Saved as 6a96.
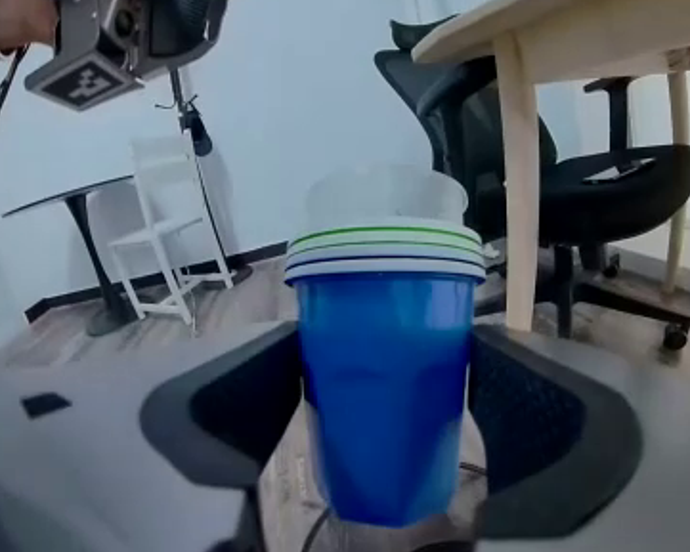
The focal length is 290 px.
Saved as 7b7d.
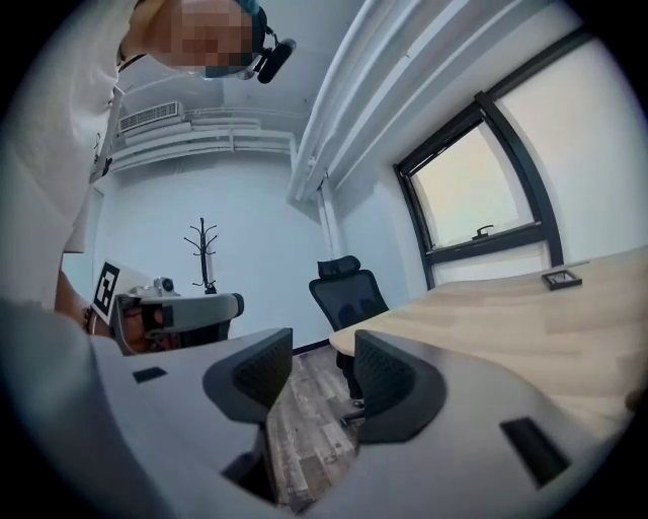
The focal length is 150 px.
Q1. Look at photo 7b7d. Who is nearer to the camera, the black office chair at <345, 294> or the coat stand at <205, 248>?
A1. The closer one is the black office chair.

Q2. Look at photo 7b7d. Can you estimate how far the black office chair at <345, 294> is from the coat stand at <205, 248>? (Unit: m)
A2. I'd say 1.5 metres.

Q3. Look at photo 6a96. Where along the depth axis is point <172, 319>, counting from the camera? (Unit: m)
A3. It's 1.4 metres away.

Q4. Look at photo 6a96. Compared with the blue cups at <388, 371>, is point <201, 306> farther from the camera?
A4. Yes.

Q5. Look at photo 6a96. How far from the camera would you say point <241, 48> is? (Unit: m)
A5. Approximately 1.3 metres.

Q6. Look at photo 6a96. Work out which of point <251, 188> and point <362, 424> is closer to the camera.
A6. Point <362, 424> is closest.

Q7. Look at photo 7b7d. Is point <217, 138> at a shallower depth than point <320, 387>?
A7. No.

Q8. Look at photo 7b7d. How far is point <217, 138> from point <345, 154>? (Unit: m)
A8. About 1.6 metres.

